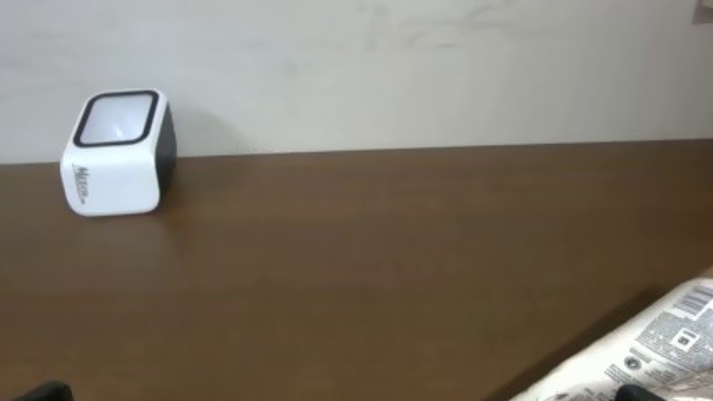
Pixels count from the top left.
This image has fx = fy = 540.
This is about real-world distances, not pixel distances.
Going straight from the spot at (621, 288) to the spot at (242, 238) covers 11.9 inches.
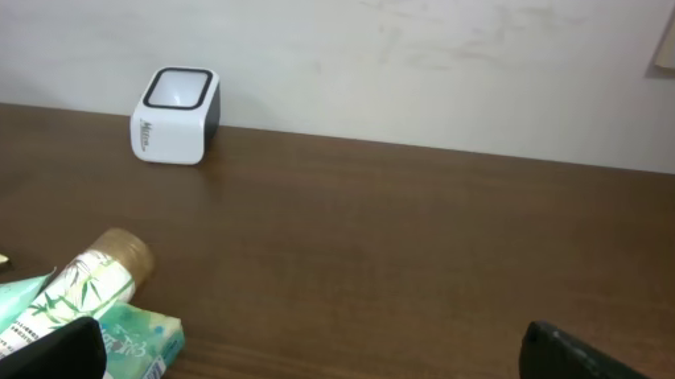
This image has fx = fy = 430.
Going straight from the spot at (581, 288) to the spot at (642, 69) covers 13.5 inches.
